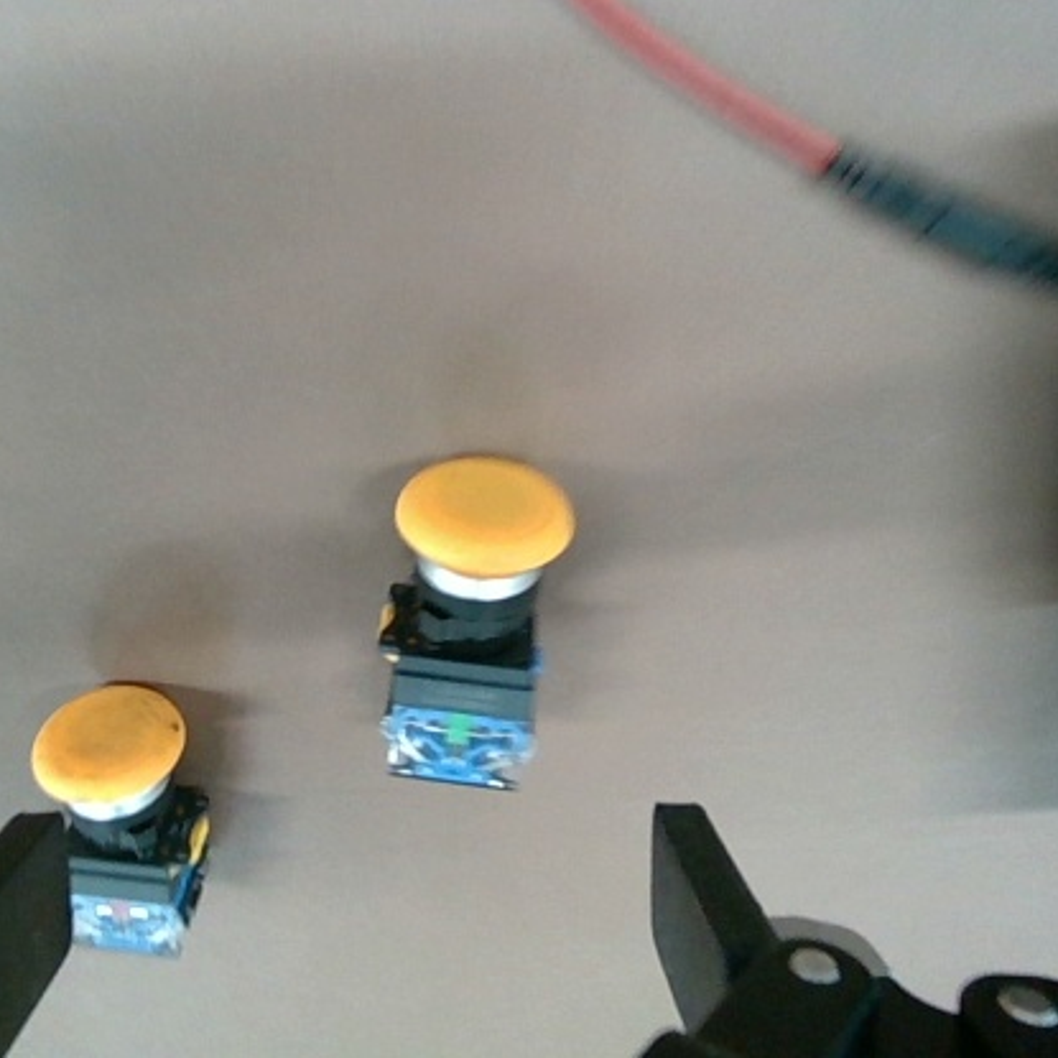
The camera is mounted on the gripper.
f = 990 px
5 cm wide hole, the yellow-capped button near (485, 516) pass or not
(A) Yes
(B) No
(A)
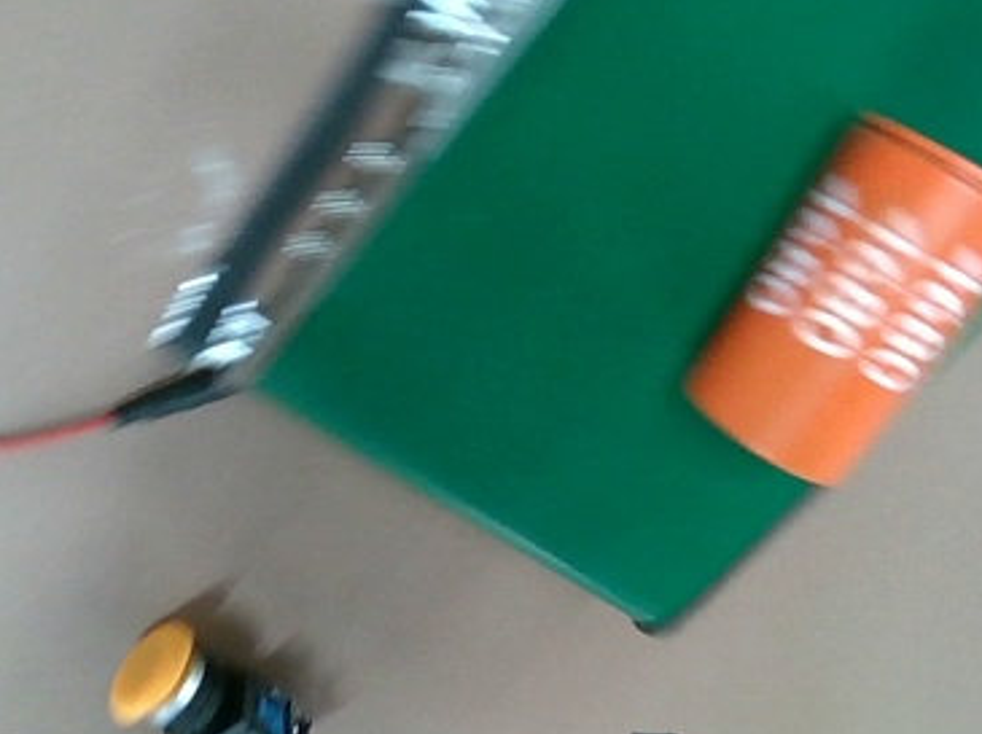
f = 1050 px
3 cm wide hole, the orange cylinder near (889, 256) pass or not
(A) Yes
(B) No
(B)
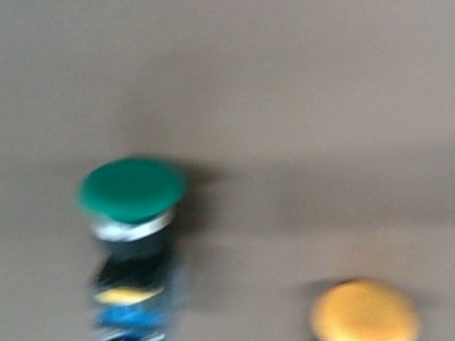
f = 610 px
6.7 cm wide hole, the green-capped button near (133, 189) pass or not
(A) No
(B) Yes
(B)
